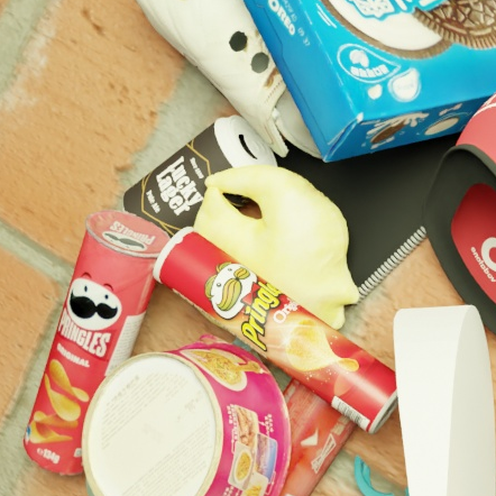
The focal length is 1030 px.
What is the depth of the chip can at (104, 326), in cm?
88.8
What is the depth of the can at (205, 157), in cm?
88.6
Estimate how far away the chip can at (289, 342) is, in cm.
80.6
